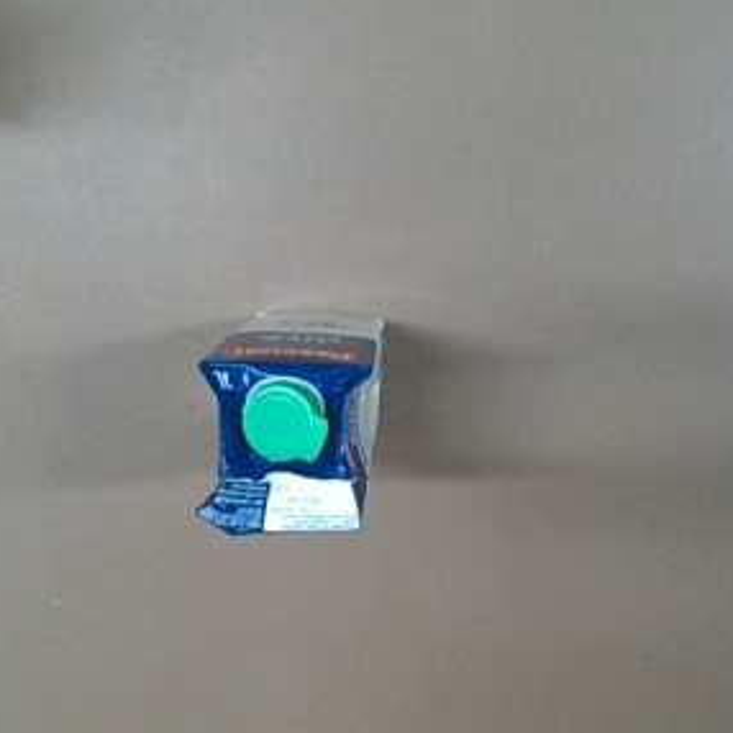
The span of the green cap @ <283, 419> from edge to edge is 3 cm.
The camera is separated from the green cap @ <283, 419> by 39 cm.
